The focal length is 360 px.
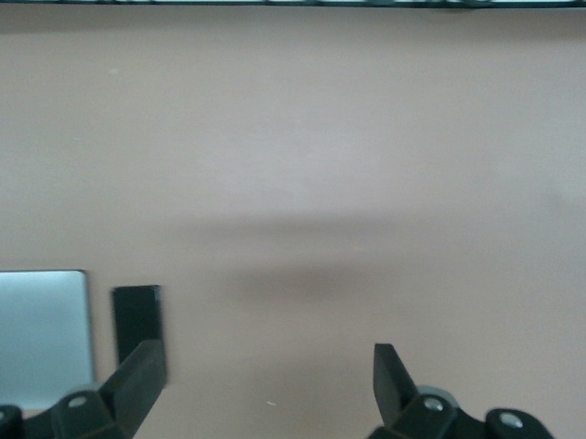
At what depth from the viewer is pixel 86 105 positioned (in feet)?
1.687

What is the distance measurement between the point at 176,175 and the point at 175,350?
0.866 feet

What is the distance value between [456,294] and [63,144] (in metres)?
0.622

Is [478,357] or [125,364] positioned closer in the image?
[125,364]

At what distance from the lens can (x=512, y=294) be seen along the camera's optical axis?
53.9 cm

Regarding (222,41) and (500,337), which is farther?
(500,337)

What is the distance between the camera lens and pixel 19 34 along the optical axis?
50.5cm

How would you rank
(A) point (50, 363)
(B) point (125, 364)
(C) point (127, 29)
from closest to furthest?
(B) point (125, 364), (C) point (127, 29), (A) point (50, 363)

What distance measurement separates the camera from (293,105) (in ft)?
1.690

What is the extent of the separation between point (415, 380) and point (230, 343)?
0.951ft

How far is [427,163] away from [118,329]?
1.713ft

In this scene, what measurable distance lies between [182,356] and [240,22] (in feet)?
1.635

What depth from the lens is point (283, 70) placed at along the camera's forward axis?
511 millimetres

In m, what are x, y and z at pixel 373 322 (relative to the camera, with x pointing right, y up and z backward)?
(0.123, -0.156, -0.543)

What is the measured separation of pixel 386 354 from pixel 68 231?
54.0 cm

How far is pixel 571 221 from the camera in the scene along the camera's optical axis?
1.738 ft

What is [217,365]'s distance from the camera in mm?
547

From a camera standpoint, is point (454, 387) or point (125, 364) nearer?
point (125, 364)

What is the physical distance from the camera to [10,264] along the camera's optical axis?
53.3cm

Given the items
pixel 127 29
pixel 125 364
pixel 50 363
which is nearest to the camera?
pixel 125 364

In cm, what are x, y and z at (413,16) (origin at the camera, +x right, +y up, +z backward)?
(17.1, 28.9, -50.5)

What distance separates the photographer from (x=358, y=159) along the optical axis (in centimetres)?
52.2

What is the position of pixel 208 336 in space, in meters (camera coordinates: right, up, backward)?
(-0.128, -0.177, -0.544)
